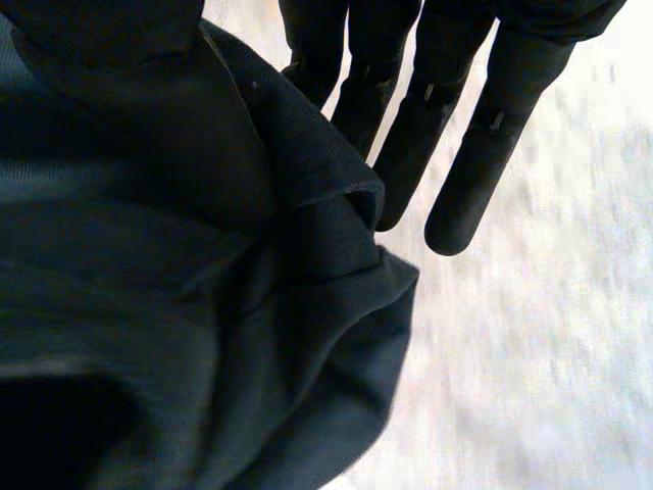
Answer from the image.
> Next, the distance between the spot at (x=460, y=425) and the spot at (x=499, y=203). (Unit: inches) Just the number.
10.4
> If I'm looking through this camera, how far away is the spot at (x=596, y=444)? (Unit: inches) Just the number.
16.6
> distance from camera to the spot at (x=460, y=425)? (Unit: inches) Just the number.
17.8
> What distance separates the spot at (x=499, y=203) from the camera? (Unit: inches) Just the number.
19.3
> From this vantage point, how far off is the spot at (x=541, y=203)? (Unit: inches) Just the number.
18.8
